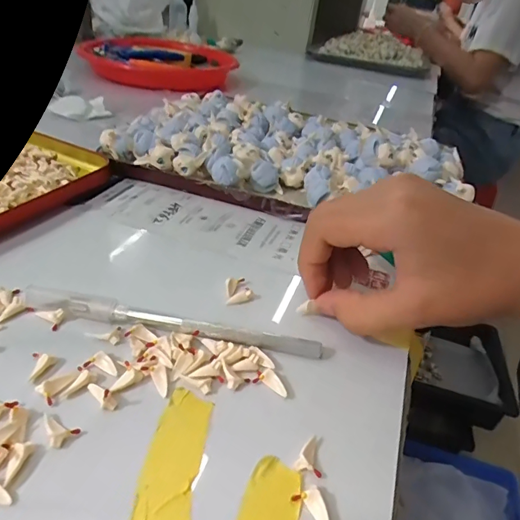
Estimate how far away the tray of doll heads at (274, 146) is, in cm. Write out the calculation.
Edges: (118, 129), (492, 206)
Real span: about 34.9 cm
Apparent span = sqrt((492 - 118)^2 + (206 - 129)^2) = 382 px
Focal length: about 440 px
Distance = focal length * real span / apparent span = 440 * 34.9 / 382 = 40.2 cm
